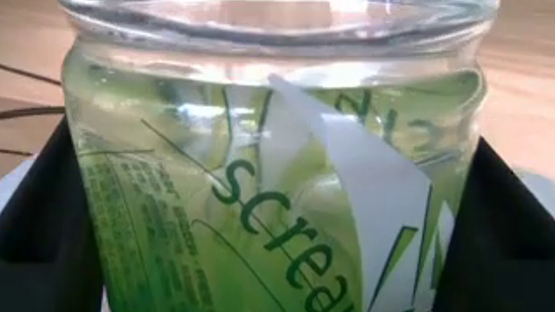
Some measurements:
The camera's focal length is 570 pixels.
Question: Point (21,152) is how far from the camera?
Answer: 44.0 centimeters

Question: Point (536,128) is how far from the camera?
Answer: 43.6 centimeters

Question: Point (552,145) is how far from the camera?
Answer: 43.9 centimeters

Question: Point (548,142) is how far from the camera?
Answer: 43.8 centimeters

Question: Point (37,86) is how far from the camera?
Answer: 50.5 centimeters

